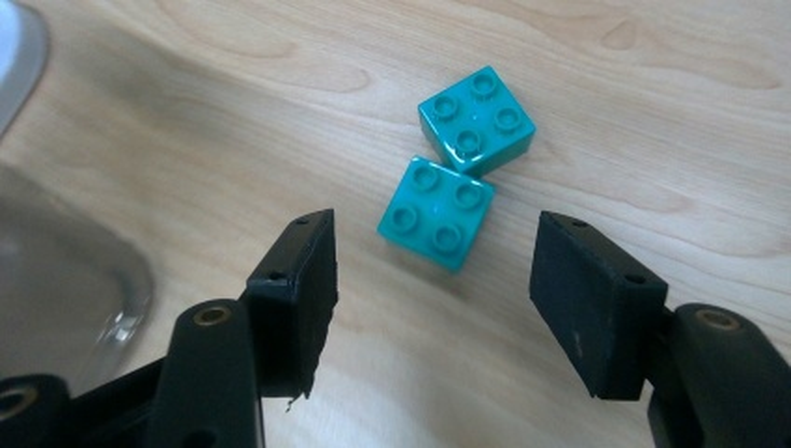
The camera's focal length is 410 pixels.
Operator: More than 1 cm wide: is that true of the teal brick seen at (437, 208)?
A: No
B: Yes
Robot: B
Operator: Compute the depth of the teal brick seen at (437, 208) in camera coordinates.
A: 14 cm
B: 5 cm
C: 8 cm
D: 3 cm
Robot: A
